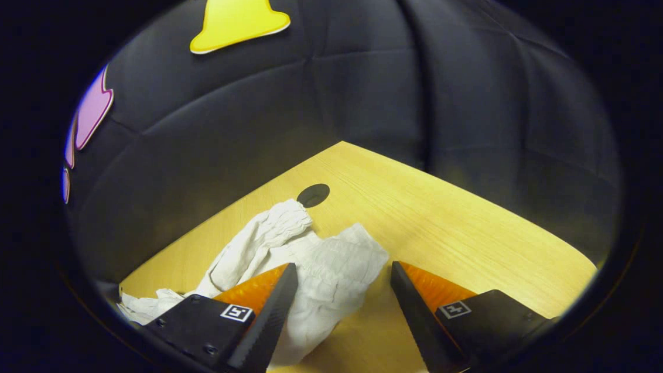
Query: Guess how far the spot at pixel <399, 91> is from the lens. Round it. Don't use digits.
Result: thirty-three centimetres
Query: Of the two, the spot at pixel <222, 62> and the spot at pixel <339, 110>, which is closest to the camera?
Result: the spot at pixel <222, 62>
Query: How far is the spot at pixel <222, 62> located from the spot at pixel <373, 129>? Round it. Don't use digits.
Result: thirty-four centimetres
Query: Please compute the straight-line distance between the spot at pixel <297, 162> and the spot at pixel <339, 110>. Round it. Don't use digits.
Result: fifteen centimetres
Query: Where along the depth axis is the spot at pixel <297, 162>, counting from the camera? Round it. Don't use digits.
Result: thirty-nine centimetres
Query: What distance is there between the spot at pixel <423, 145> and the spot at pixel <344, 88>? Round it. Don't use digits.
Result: twenty-five centimetres
